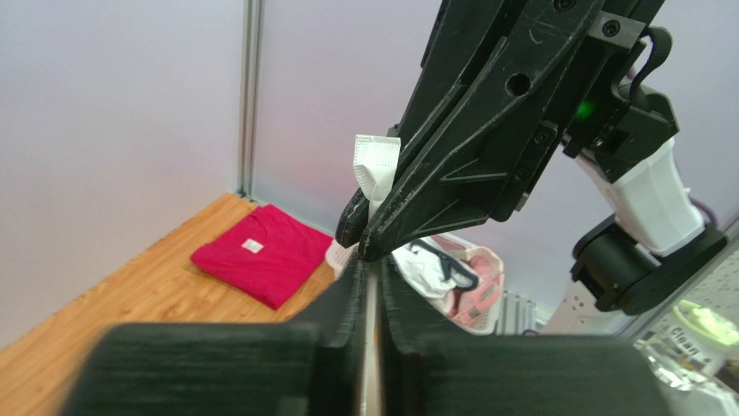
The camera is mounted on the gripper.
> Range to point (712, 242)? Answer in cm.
~38.5cm
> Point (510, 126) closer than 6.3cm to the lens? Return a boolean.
false
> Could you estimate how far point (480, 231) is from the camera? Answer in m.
~0.879m
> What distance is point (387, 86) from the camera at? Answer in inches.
~30.8in
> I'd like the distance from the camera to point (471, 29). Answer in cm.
~14.4cm
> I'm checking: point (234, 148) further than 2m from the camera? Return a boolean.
false
